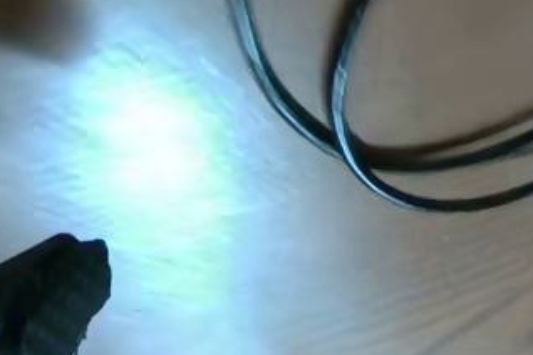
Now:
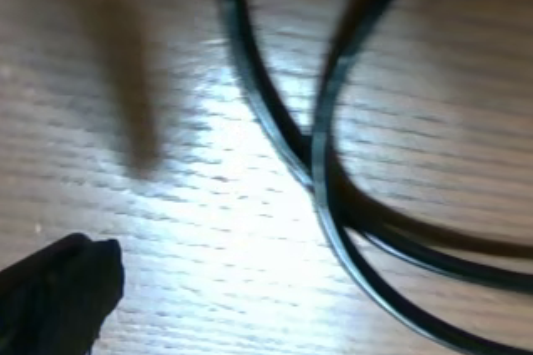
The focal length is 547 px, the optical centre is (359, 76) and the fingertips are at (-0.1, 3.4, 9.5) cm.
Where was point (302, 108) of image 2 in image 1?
[316, 106]
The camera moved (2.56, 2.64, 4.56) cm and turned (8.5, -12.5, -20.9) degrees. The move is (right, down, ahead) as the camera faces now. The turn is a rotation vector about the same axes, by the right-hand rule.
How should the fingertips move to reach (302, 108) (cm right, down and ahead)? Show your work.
In image 1: (316, 106)
Lens distortion: small
Without the rotation = (316, 106) rotated by (-8.5, 12.5, 20.9) degrees = (411, 192)
Shift in x = 411 - 302 = 109 px
Pixels from centre = 411 - 359 = 52 px
Depth = (focal length * move right - pixels from centre * move ahead) / shift = (547 * 2.56 - 52 * 4.56) / 109 = (1400.32 - 237.12) / 109 = 1163.2 / 109 = 10.7 cm
Right of the camera = (x - centre x) * depth / focal length = (302 - 359) * 10.7 / 547 = -1.1 cm
Down from the camera = (y - centre y) * depth / focal length = (108 - 76) * 10.7 / 547 = 0.6 cm
From the fingertips = (right, down, depth) - fingertips = (-1.1, 0.6, 10.7) - (-0.1, 3.4, 9.5) = (-1.0, -2.8, 1.2) cm
Is that point where the fingertips would close? no
